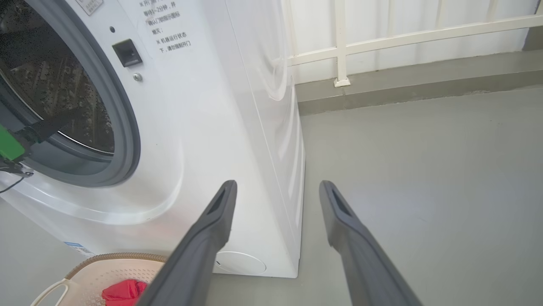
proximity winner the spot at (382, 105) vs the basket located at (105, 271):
The basket located at (105, 271)
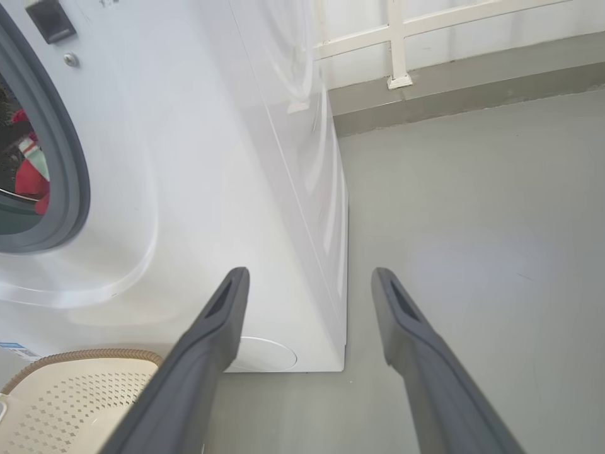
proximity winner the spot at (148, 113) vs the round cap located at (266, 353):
The spot at (148, 113)
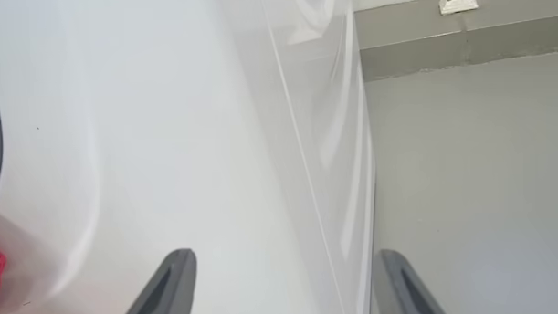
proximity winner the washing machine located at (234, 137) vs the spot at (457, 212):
The washing machine located at (234, 137)
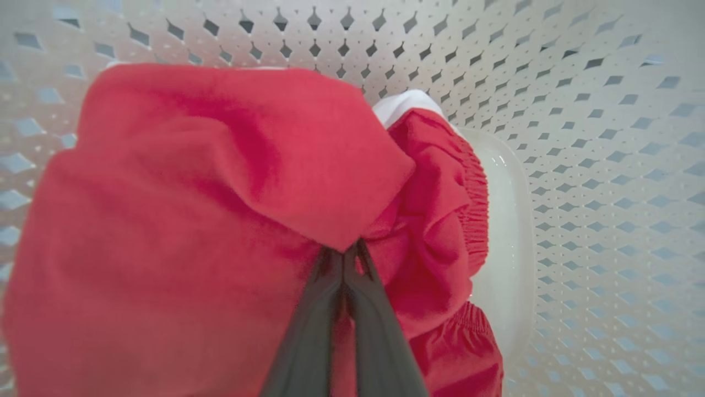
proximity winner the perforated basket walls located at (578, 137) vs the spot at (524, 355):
The perforated basket walls located at (578, 137)
